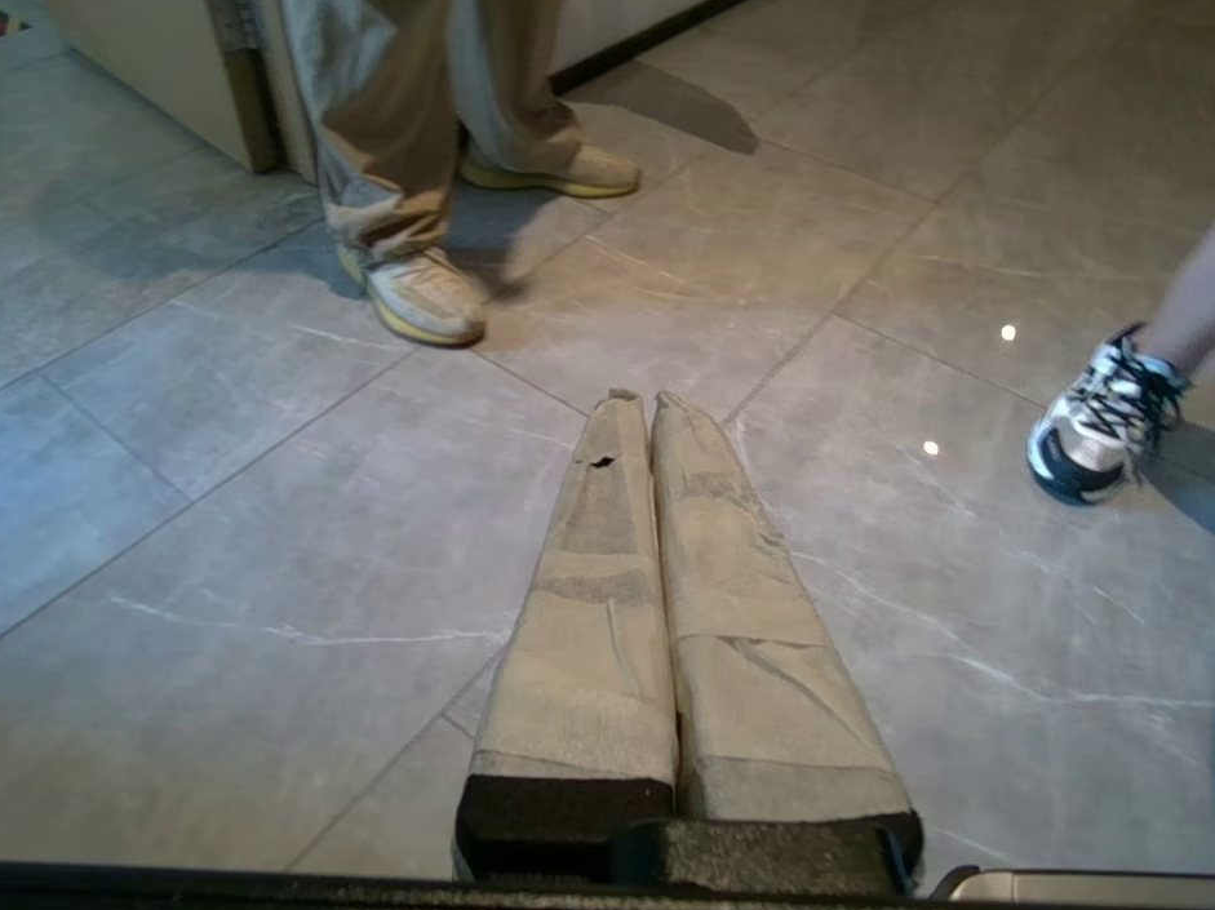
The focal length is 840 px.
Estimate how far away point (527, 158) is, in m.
1.381
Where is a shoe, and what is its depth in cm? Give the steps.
Pixel: (1096, 434)
Opposite edges: (1048, 492), (1161, 360)
Apparent size = sqrt((1161 - 1048)^2 + (492 - 360)^2) = 174 px
Actual size ≈ 19.9 cm
Depth = focal length * actual size / apparent size = 840 * 19.9 / 174 = 96.1 cm
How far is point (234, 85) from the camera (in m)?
1.389
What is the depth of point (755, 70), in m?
1.851
